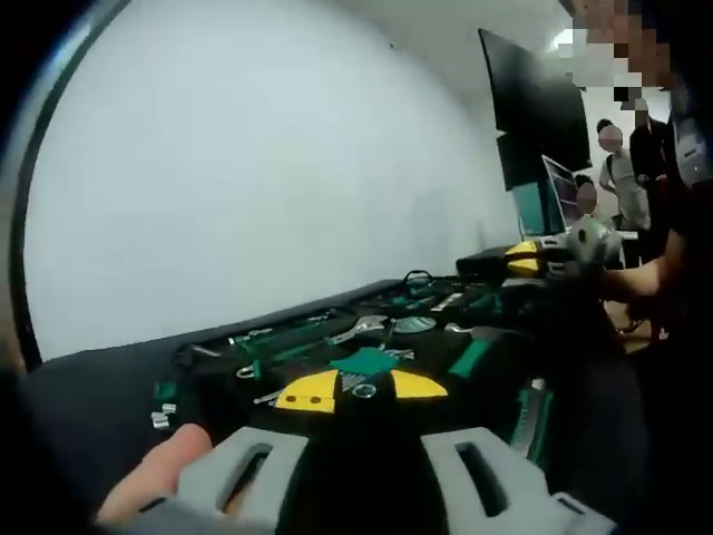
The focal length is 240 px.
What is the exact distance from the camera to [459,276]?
0.535 meters

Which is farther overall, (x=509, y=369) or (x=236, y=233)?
(x=236, y=233)

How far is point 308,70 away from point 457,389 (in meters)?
1.003

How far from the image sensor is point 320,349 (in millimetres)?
220

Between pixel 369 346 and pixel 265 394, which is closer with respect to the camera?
pixel 265 394

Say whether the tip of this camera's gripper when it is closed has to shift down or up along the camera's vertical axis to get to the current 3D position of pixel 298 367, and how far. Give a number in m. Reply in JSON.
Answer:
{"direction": "down", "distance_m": 0.035}

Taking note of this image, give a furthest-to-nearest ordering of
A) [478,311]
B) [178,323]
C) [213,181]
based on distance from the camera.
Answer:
[213,181] > [178,323] > [478,311]

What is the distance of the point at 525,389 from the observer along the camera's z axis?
0.103m

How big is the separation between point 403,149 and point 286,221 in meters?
0.688

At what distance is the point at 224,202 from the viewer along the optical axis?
1.612ft

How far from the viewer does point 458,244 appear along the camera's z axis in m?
1.306

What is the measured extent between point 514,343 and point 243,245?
0.572 meters

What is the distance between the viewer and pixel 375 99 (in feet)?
2.886

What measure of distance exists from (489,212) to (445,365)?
75.73 inches

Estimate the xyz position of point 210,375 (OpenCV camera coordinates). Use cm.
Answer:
(-13.6, 9.7, 16.4)

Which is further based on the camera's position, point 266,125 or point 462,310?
point 266,125

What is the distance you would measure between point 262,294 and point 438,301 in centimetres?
43.0

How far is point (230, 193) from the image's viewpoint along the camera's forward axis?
1.644 ft

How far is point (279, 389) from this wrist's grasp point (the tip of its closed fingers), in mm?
72

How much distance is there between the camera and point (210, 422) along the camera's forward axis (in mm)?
98

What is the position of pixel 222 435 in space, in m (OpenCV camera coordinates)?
(-0.078, 0.094, 0.089)

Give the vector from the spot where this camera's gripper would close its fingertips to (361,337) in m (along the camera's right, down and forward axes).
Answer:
(0.003, 0.024, 0.120)

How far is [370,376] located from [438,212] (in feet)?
3.740

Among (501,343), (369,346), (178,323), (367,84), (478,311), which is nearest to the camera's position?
(501,343)

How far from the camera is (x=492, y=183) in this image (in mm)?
1860

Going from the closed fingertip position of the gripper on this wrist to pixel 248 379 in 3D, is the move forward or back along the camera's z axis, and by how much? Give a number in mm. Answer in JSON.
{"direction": "forward", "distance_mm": 36}

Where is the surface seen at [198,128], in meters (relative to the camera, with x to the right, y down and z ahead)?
(-0.418, -0.356, 0.419)
